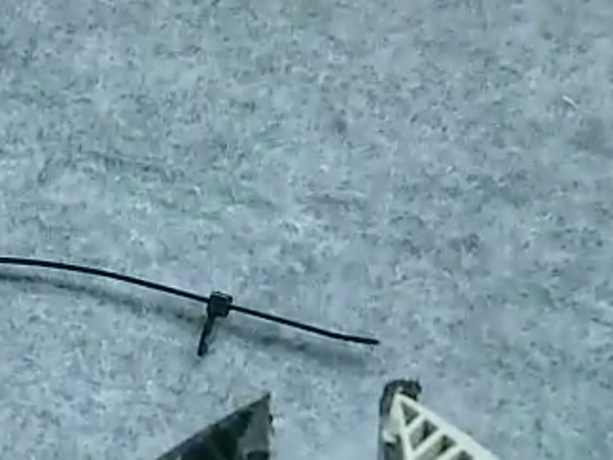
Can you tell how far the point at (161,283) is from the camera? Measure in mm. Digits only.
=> 187
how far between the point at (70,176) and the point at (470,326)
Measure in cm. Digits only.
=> 9.7
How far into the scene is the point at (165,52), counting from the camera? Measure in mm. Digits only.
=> 211
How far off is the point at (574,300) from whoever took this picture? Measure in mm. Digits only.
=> 178
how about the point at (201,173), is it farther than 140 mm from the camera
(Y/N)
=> Y
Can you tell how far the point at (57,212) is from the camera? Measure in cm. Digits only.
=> 19.6
